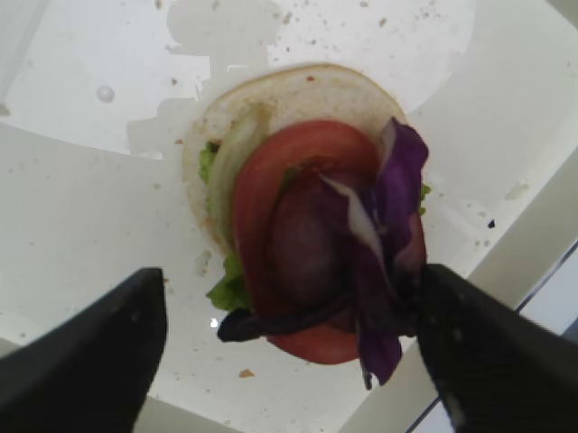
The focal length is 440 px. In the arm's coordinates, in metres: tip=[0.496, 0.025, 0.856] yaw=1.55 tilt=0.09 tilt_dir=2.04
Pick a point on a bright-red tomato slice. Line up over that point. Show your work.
Bright-red tomato slice: at (289, 180)
Where the gripper would land: (287, 263)
Offset right in the image ~ 0.002 m
Offset up in the image ~ 0.022 m
Image right, in the arm's axes = (cos(yaw), sin(yaw)) = (cos(1.55), sin(1.55)) = (0.021, 1.000)
Image up, in the arm's axes = (-sin(yaw), cos(yaw)) = (-1.000, 0.021)
Move = offset right * image right + offset up * image up = 0.002 * (0.021, 1.000) + 0.022 * (-1.000, 0.021) = (-0.022, 0.002) m
Goal = tip + move = (0.496, 0.025) + (-0.022, 0.002) = (0.474, 0.027) m
Length of the move = sqrt((-0.022)**2 + 0.002**2) = 0.022 m
Lined up already (within 0.02 m)? 0.022 >= 0.02, so no
